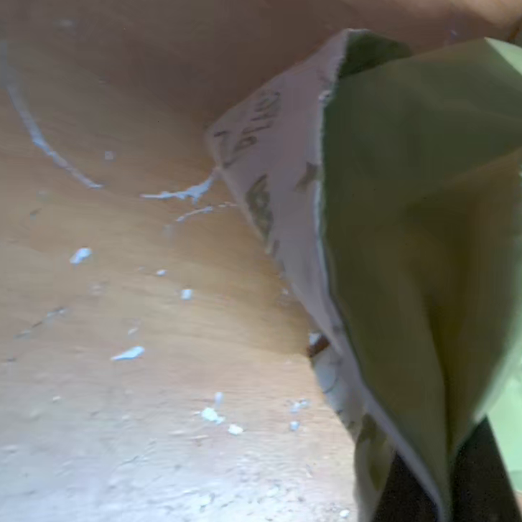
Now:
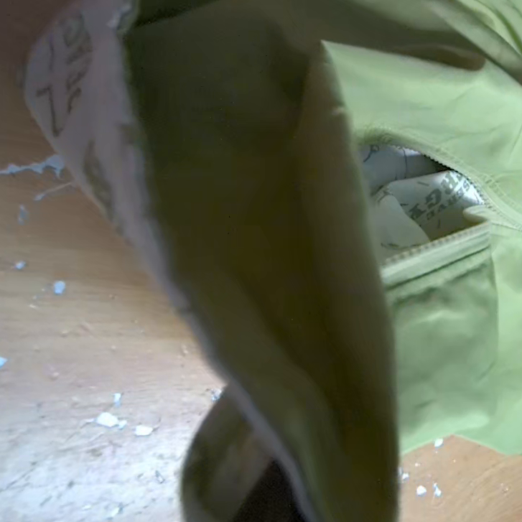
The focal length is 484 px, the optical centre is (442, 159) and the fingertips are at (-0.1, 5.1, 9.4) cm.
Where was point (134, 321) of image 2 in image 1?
[237, 330]
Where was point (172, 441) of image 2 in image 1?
[257, 443]
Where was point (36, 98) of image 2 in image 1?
[212, 139]
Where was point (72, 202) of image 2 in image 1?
[202, 224]
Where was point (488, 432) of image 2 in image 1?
out of view
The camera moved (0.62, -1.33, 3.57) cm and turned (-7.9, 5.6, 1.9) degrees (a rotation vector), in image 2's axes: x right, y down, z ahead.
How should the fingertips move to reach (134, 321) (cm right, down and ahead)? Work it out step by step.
Same point in image 1: (237, 330)
Lens distortion: small
Corrected for the turn = (237, 330) rotated by (7.9, -5.6, -1.9) degrees = (193, 271)
Shift in x = 193 - 134 = 59 px
Pixels from centre = 193 - 442 = -249 px
Depth = (focal length * move right - pixels from centre * move ahead) / shift = (484 * 0.62 - (-249) * 3.57) / 59 = (300.08 - (-888.93)) / 59 = 1189.01 / 59 = 20.2 cm
Right of the camera: about -12.9 cm
Down from the camera: about 6.3 cm
From the fingertips = (right, down, depth) - fingertips = (-12.9, 6.3, 20.2) - (-0.1, 5.1, 9.4) = (-12.8, 1.2, 10.8) cm
Would the fingertips close on that exact spot? no
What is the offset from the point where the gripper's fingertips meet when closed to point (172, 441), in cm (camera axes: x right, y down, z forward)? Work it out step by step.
Same point in image 1: (257, 443)
Lens distortion: small
Corrected for the turn = (257, 443) rotated by (7.9, -5.6, -1.9) degrees = (224, 375)
Shift in y = 375 - 441 = -66 px
Pixels from centre = 375 - 159 = 216 px
Depth = (focal length * move down - pixels from centre * move ahead) / shift = (484 * (-1.33) - 216 * 3.57) / (-66) = (-643.72 - 771.12) / (-66) = -1414.84 / (-66) = 21.4 cm
Right of the camera: about -12.0 cm
Down from the camera: about 11.6 cm
From the fingertips = (right, down, depth) - fingertips = (-12.0, 11.6, 21.4) - (-0.1, 5.1, 9.4) = (-11.9, 6.5, 12.0) cm
Would the fingertips close on that exact spot? no
